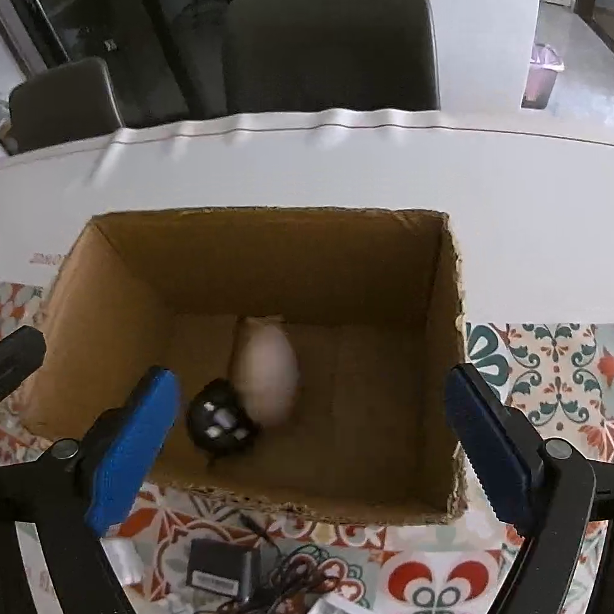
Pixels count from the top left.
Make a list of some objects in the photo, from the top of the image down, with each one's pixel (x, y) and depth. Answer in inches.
1. white plastic bag: [546, 56], 52.5 in
2. pink trash bin: [546, 64], 51.4 in
3. black chair: [76, 100], 23.3 in
4. brown cardboard box: [368, 302], 10.8 in
5. beige oval object: [265, 373], 10.7 in
6. black power adapter: [233, 571], 8.1 in

